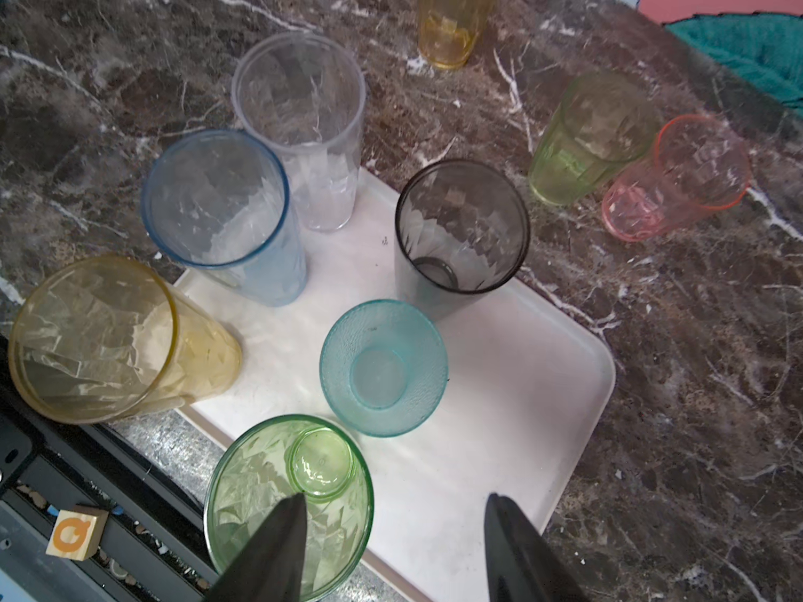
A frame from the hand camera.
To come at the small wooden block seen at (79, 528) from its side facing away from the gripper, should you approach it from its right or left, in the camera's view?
left

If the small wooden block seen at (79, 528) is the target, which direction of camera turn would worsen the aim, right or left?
right

